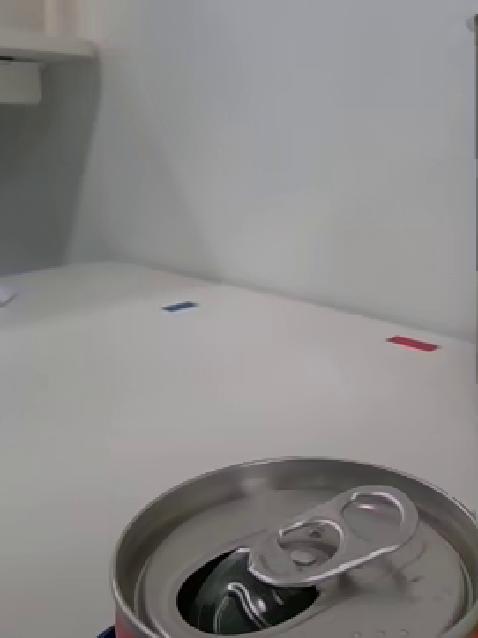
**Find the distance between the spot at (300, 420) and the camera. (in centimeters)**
43.1 centimeters.

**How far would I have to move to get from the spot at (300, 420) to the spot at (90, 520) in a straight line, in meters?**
0.154 meters.

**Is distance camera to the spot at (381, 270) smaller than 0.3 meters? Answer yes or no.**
No.

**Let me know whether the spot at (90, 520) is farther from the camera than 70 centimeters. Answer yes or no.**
No.

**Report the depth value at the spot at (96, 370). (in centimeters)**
53.3 centimeters.

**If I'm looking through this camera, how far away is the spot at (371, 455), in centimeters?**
37.9 centimeters.

